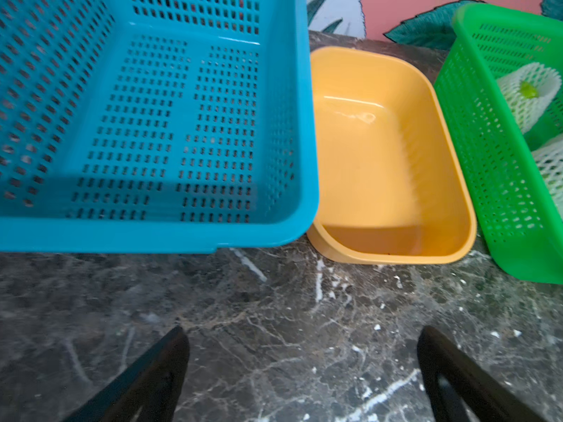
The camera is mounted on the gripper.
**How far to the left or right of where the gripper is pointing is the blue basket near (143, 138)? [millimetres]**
Should be 172 millimetres to the left.

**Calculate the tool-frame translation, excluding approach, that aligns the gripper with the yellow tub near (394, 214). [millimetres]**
It's 111 millimetres to the right and 48 millimetres down in the gripper's frame.

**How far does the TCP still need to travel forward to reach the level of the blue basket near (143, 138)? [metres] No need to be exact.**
Estimated 0.20 metres.

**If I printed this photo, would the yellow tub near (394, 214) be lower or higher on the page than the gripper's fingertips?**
The yellow tub near (394, 214) is higher in the photo.

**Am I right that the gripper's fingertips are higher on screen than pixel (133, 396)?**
Yes.

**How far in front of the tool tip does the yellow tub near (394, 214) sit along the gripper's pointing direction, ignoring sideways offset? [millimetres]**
Approximately 182 millimetres.

